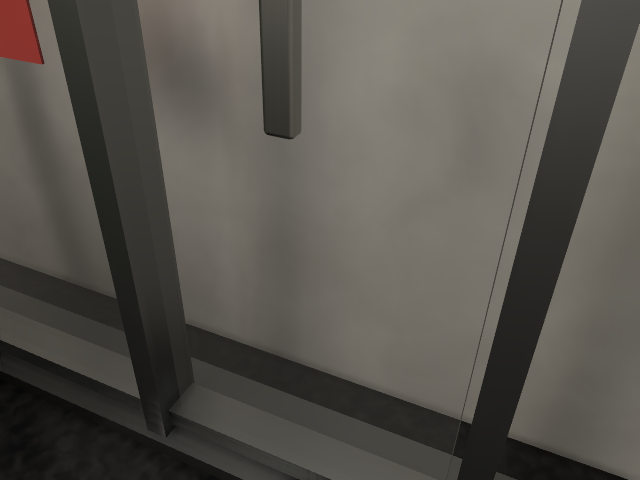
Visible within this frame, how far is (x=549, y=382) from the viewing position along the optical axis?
1.588m

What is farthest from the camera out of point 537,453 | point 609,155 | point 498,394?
point 537,453

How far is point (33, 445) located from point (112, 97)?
1169mm

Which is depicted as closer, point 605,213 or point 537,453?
point 605,213

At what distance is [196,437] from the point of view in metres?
1.678

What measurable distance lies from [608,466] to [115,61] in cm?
171.8

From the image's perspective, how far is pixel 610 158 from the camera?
1220 millimetres

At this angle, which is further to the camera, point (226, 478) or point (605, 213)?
point (226, 478)

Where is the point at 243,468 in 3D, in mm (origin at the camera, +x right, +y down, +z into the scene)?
(-219, 654, 1594)

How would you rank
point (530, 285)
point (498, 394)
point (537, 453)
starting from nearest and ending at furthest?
point (530, 285)
point (498, 394)
point (537, 453)

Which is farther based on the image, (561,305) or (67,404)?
(67,404)

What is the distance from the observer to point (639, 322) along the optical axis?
1.383 meters

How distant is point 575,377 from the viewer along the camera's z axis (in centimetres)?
154.3

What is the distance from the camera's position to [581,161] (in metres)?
0.772

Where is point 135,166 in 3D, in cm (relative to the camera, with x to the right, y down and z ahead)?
(-41.5, -16.5, 125.2)

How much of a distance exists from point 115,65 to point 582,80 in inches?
34.10

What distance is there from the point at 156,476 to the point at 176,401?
215 mm

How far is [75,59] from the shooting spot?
1.069m

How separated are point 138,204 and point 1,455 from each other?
97.9 centimetres

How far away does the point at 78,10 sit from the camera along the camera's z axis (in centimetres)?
100.9

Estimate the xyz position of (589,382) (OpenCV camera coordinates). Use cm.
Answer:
(74.2, 39.2, 153.2)

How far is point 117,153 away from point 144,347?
1.805ft

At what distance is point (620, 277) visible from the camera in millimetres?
1345
